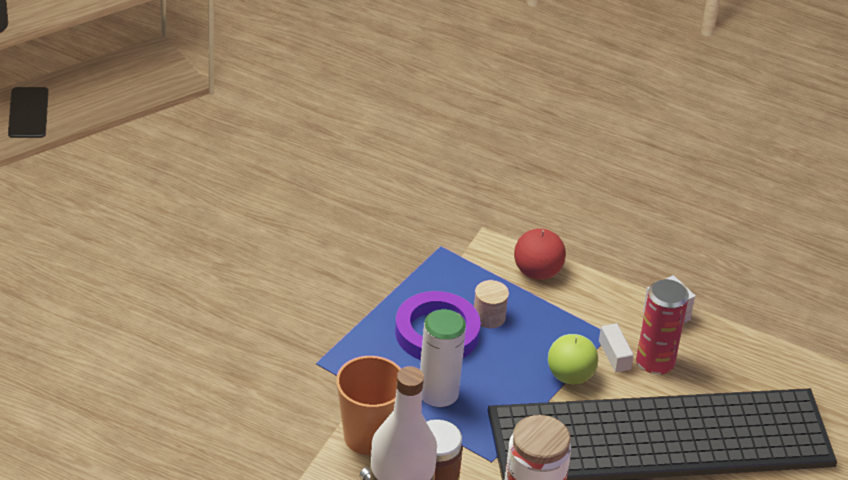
| depth to the keyboard at <680, 434> | 279 centimeters |
| distance between the cylinder at <491, 303> and the keyboard at <680, 434> | 31 centimeters |
| the cylinder at <491, 303> depth value | 290 centimeters |
| the can at <662, 326> observed depth | 282 centimeters |
| nearest pick (the surface at <348, 15>, the surface at <811, 426>) | The surface at <811, 426> |
| the surface at <204, 174> vs the surface at <483, 400> nearer | The surface at <483, 400> |
| the surface at <411, 442> depth (from camera) | 248 centimeters |
